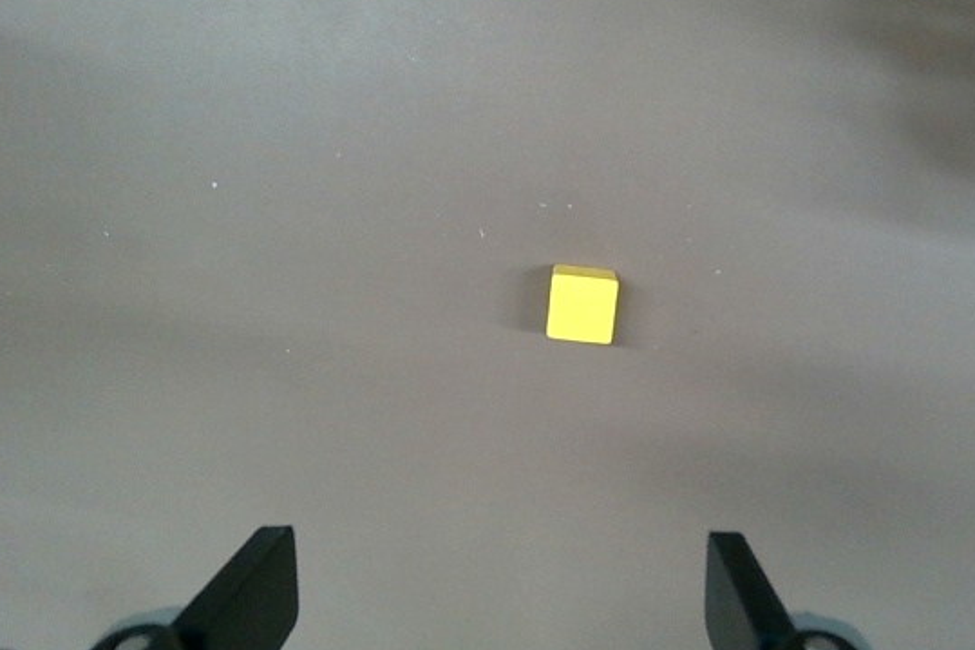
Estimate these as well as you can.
Along the gripper's pointing direction, would the yellow block at [583, 292] lie beyond a 20 cm advance? Answer: Yes.
I need to line up with the yellow block at [583, 292]. How far sideways (centimeters)? Positive means right. Answer: 3.6
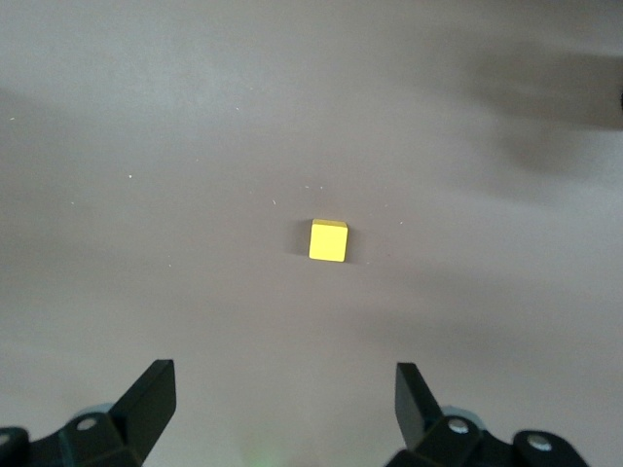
Along the gripper's pointing direction, would the yellow block at [327, 245] lie beyond a 20 cm advance? Answer: Yes.
I need to line up with the yellow block at [327, 245]. How far sideways (centimeters)? Count right as positive. Answer: 3.3
